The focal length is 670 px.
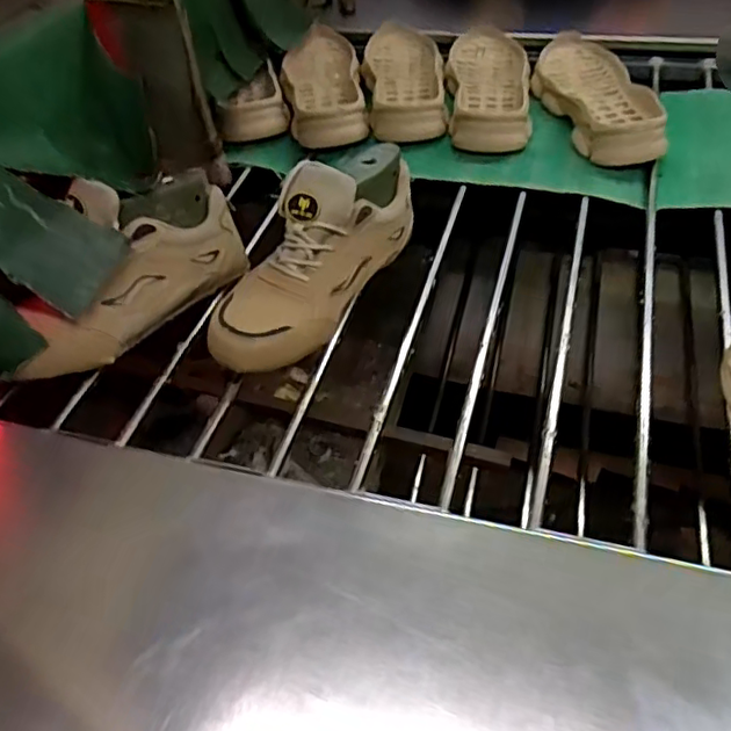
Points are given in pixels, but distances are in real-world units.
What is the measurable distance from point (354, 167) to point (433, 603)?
1.314ft

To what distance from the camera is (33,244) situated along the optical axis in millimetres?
581

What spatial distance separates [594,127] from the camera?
78.6cm

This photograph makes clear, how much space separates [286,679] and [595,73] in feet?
2.765

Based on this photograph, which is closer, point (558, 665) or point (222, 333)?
point (558, 665)

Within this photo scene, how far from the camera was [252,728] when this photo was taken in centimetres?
38.5

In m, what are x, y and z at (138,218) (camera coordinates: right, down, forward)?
(-0.209, -0.135, 0.617)

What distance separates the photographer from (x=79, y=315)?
595 millimetres

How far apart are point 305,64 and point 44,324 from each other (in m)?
0.620

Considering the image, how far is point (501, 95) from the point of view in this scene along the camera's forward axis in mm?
889

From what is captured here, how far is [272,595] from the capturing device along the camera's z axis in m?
0.437

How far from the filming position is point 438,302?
1.109 metres

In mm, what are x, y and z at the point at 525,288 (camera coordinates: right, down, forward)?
(263, -127, 1101)

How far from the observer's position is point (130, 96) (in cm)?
74.4

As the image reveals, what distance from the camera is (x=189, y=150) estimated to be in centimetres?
77.9

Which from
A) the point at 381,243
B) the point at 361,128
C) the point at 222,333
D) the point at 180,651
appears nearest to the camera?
the point at 180,651

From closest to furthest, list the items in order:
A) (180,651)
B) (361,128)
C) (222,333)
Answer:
(180,651), (222,333), (361,128)

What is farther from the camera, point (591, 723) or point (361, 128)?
point (361, 128)

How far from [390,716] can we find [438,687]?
32 mm

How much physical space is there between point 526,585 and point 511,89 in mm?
699

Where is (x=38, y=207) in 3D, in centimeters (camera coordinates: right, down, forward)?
(-28.3, -13.7, 57.9)

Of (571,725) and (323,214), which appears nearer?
(571,725)
